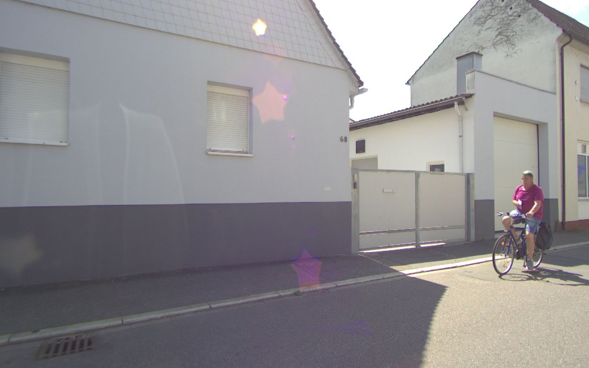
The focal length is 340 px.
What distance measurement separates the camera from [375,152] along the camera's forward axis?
13.1m

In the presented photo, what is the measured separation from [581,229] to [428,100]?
7.33m

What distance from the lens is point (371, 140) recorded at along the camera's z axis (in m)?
13.3

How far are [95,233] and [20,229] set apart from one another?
93 cm

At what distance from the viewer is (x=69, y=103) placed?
202 inches

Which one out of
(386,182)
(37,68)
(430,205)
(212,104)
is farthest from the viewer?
(430,205)

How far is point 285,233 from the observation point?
22.4 feet

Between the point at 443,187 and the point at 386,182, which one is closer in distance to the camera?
the point at 386,182

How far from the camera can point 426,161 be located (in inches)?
437

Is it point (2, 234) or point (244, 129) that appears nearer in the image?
point (2, 234)

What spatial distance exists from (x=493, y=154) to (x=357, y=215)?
6.03 metres

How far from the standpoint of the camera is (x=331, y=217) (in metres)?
7.34

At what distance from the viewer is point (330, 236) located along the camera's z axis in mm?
7367

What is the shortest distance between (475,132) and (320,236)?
5.92 metres

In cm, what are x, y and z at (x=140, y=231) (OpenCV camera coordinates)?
(-253, 74, 562)

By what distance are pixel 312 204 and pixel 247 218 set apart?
4.76ft

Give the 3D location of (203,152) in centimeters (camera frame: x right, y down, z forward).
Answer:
(-162, -54, 606)

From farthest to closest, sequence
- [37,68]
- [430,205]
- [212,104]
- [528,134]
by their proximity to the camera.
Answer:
1. [528,134]
2. [430,205]
3. [212,104]
4. [37,68]

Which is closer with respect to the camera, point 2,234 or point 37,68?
point 2,234

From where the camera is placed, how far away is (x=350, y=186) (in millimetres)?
7629

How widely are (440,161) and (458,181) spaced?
4.26 feet

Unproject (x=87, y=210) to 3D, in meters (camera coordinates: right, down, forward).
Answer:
(-3.19, 0.40, 5.27)

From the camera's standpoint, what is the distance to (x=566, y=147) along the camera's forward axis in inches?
495
